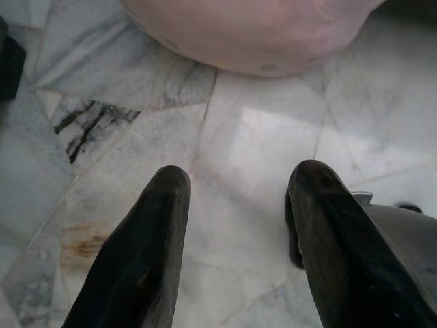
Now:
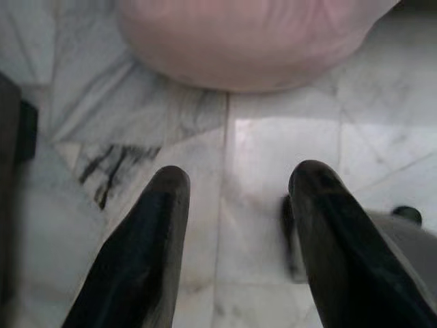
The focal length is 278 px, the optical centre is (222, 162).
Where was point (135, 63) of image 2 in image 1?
[130, 23]
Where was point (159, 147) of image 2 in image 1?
[139, 111]
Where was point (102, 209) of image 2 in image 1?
[71, 162]
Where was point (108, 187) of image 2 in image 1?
[82, 142]
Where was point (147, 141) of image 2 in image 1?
[128, 104]
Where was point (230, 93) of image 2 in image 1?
[218, 71]
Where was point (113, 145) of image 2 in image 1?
[93, 102]
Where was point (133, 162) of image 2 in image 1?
[110, 122]
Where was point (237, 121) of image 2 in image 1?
[220, 100]
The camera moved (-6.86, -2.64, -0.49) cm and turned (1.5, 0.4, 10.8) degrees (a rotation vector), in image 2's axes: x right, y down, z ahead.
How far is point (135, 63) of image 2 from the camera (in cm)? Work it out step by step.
In image 1: (130, 23)
Lens distortion: small
Corrected for the turn = (130, 23) rotated by (-1.5, -0.4, -10.8) degrees = (105, 51)
Parallax in x = 105 - 135 = -30 px
Pixels from centre = 105 - 222 = -117 px
Depth = (focal length · move right - pixels from centre · move ahead) / parallax = (278 · (-6.86) - (-117) · (-0.49)) / (-30) = (-1907.08 - 57.33) / (-30) = -1964.41 / (-30) = 65.5 cm
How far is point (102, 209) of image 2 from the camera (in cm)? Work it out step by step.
In image 1: (71, 162)
Lens distortion: small
Corrected for the turn = (71, 162) rotated by (-1.5, -0.4, -10.8) degrees = (72, 198)
Parallax in x = 72 - 102 = -30 px
Pixels from centre = 72 - 222 = -150 px
Depth = (focal length · move right - pixels from centre · move ahead) / parallax = (278 · (-6.86) - (-150) · (-0.49)) / (-30) = (-1907.08 - 73.5) / (-30) = -1980.58 / (-30) = 66.0 cm
